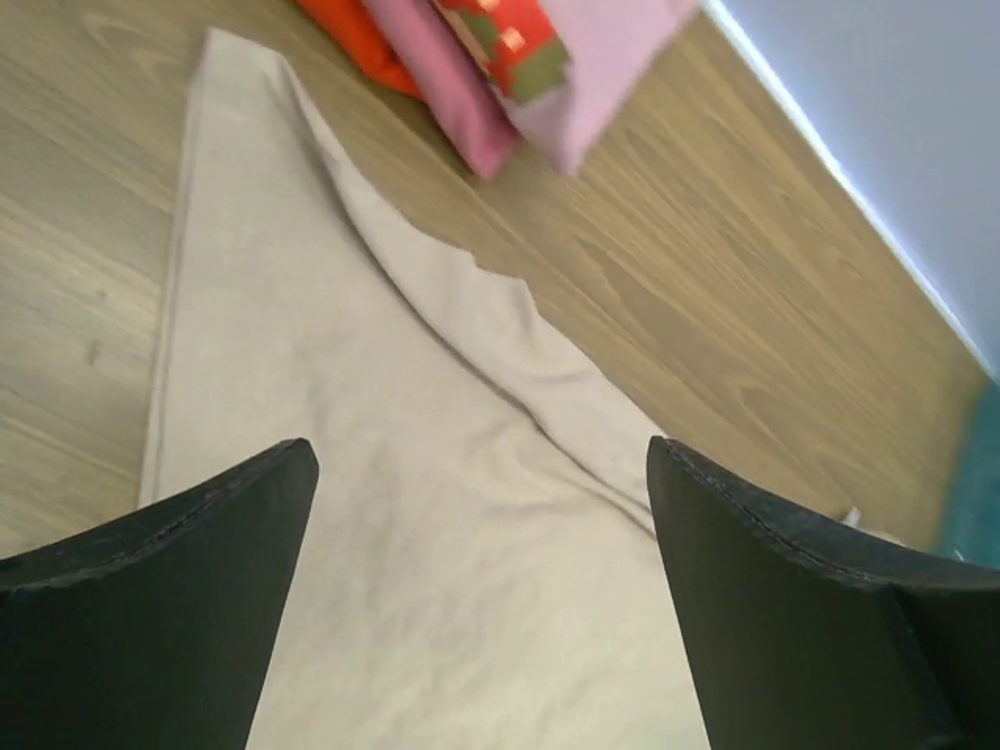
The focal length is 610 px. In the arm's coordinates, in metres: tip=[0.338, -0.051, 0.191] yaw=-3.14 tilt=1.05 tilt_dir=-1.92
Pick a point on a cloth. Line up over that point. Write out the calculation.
Cloth: pixel (480, 594)
Spot straight below the gripper: (309, 437)
Error right in the picture ≈ 0.098 m
Error up in the picture ≈ -0.092 m
Picture right, in the arm's axes = (cos(yaw), sin(yaw)) = (cos(-3.14), sin(-3.14)) = (-1.000, -0.002)
Picture up, in the arm's axes = (-sin(yaw), cos(yaw)) = (0.002, -1.000)
Move = error right * picture right + error up * picture up = 0.098 * (-1.000, -0.002) + (-0.092) * (0.002, -1.000) = (-0.098, 0.092) m
Goal = tip + move = (0.338, -0.051) + (-0.098, 0.092) = (0.240, 0.041) m
Distance to move = sqrt((-0.098)^2 + 0.092^2) = 0.134 m
Already lined up (within 0.02 m)? 0.134 >= 0.02, so no
